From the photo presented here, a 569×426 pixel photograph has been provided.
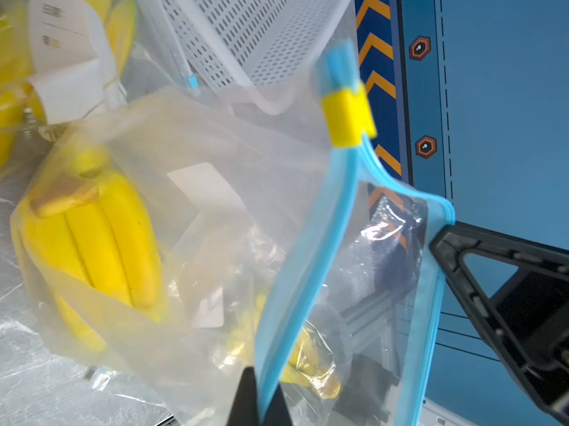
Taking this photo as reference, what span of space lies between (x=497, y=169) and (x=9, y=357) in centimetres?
76.9

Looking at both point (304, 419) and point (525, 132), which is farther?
point (525, 132)

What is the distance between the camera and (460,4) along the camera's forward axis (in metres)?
0.607

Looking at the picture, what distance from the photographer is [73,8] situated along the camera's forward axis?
6.95 inches

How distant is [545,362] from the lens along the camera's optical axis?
0.482 feet

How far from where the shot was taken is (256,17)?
1.508ft

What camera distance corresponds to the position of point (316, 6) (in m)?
0.475

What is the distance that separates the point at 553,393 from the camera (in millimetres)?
140

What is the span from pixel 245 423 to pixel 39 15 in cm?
22.9

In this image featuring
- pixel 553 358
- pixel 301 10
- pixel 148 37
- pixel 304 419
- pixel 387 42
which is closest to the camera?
pixel 553 358

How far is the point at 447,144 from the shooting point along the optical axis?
64.8 centimetres

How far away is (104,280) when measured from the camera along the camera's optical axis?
0.211 metres

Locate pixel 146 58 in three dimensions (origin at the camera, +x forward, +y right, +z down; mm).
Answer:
(338, -166, -172)

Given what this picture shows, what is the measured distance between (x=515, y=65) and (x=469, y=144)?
0.455ft

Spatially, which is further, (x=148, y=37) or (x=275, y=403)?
(x=148, y=37)

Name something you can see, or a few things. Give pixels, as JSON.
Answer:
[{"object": "slider", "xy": [347, 115]}]

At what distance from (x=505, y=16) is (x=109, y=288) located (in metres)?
0.740

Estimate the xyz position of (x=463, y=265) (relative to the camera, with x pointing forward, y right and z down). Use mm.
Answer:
(156, 89, 25)
